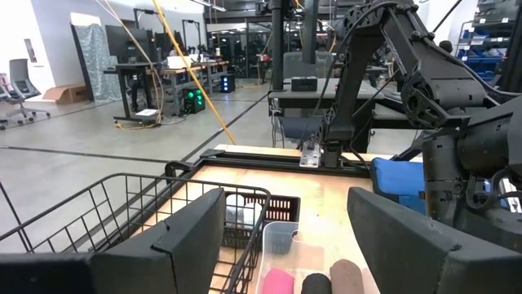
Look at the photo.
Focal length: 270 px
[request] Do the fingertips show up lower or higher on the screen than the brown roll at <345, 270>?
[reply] higher
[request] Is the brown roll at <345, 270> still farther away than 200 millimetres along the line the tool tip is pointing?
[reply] no
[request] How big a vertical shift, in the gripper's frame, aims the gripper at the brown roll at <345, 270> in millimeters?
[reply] down 201 millimetres
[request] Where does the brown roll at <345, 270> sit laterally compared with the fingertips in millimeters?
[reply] right 93 millimetres
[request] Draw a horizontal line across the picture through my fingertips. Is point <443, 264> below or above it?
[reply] below
